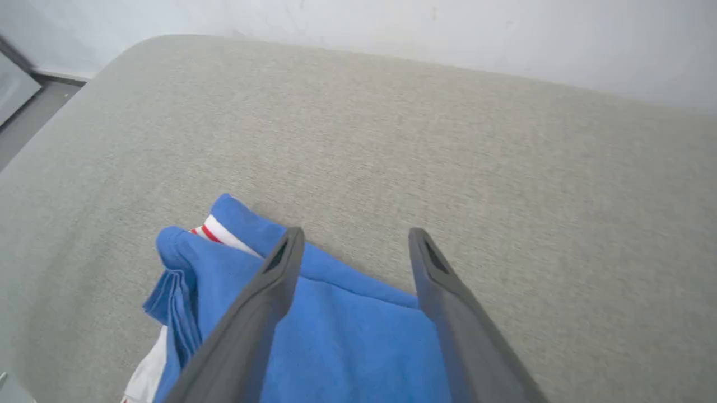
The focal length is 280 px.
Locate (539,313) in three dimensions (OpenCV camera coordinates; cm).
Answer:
(12.5, 7.8, 18.5)

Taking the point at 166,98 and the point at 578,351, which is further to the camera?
the point at 166,98

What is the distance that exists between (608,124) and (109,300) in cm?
50.3

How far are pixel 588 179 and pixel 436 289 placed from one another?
0.799 ft

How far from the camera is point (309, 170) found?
26.5 centimetres

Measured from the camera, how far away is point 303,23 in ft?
1.689

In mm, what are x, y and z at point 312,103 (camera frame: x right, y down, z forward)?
(-50, -111, 321)

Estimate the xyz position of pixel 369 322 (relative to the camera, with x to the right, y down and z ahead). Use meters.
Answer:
(0.009, 0.081, 0.182)

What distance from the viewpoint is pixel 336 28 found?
0.497 metres

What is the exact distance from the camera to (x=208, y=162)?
0.287m

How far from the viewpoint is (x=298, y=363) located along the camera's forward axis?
172mm

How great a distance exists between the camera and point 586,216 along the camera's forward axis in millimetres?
217

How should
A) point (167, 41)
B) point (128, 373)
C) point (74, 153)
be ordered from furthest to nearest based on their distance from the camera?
point (167, 41) → point (74, 153) → point (128, 373)

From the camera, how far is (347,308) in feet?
0.616

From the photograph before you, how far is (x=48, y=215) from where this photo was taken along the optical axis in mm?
286

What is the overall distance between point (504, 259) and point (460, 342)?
6.58 inches

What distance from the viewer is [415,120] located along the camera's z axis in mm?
290

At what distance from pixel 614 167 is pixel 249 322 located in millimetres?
318

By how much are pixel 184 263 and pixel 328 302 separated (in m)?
0.112

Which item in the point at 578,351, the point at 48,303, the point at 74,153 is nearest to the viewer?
the point at 578,351

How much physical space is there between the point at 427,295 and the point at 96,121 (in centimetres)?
48.6

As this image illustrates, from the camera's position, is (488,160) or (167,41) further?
(167,41)

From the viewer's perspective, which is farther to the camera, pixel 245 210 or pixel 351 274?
pixel 245 210
